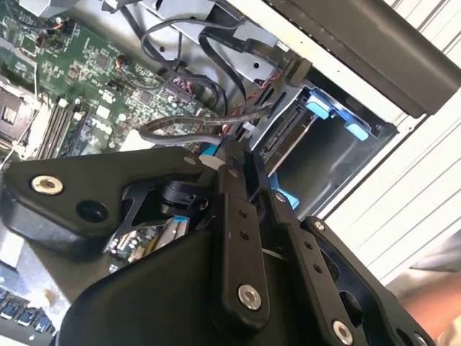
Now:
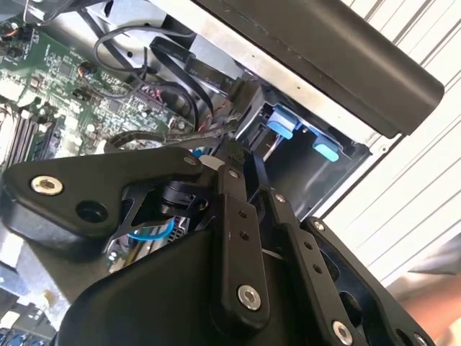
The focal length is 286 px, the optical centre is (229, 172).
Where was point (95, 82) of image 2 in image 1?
[129, 74]
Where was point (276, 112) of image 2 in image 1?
[313, 95]
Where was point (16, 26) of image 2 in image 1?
[60, 20]
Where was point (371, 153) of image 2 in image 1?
[398, 132]
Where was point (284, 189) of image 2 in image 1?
[310, 170]
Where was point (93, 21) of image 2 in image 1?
[131, 16]
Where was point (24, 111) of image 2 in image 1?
[61, 99]
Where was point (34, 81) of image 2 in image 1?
[72, 72]
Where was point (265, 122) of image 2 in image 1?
[303, 104]
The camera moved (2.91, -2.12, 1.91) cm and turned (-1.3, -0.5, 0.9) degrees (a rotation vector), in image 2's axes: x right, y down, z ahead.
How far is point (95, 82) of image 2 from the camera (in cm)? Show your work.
Same point in image 1: (129, 74)
Lens distortion: small
Corrected for the turn = (129, 74) rotated by (1.3, 0.5, -0.9) degrees = (129, 69)
Shift in x = 129 − 95 = 34 px
Pixels from centre = 129 − 229 = -100 px
Depth = (focal length × move right − pixels from centre × move ahead) / shift = (286 × 2.91 − (-100) × 1.91) / 34 = (832.26 − (-191)) / 34 = 1023.26 / 34 = 30.1 cm
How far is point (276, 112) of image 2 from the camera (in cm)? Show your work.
Same point in image 1: (313, 95)
Lens distortion: small
Corrected for the turn = (313, 95) rotated by (1.3, 0.5, -0.9) degrees = (315, 86)
Shift in x = 315 − 276 = 39 px
Pixels from centre = 315 − 229 = 86 px
Depth = (focal length × move right − pixels from centre × move ahead) / shift = (286 × 2.91 − 86 × 1.91) / 39 = (832.26 − 164.26) / 39 = 668 / 39 = 17.1 cm
